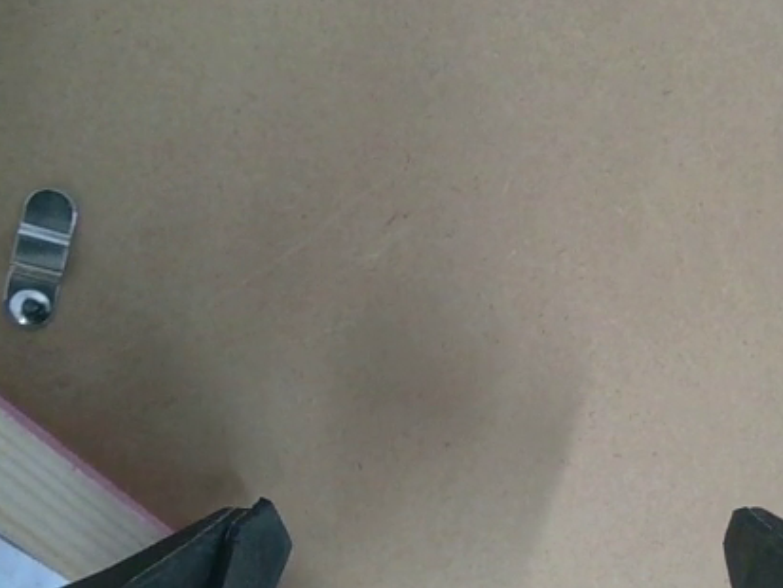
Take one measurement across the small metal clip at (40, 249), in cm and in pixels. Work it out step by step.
Real size ≈ 2.3 cm
Edge pixels: (23, 324), (55, 190)
Apparent size = √((55 - 23)² + (324 - 190)²) = 138 px
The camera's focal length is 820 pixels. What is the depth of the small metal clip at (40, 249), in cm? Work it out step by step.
Distance from the camera = focal length × real size / apparent size = 820 × 2.3 / 138 = 13.7 cm
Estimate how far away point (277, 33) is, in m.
0.15
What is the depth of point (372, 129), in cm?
15.9
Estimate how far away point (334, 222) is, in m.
0.16
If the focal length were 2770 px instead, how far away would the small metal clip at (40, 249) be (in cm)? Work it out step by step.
Distance from the camera = focal length × real size / apparent size = 2770 × 2.3 / 138 = 46.2 cm
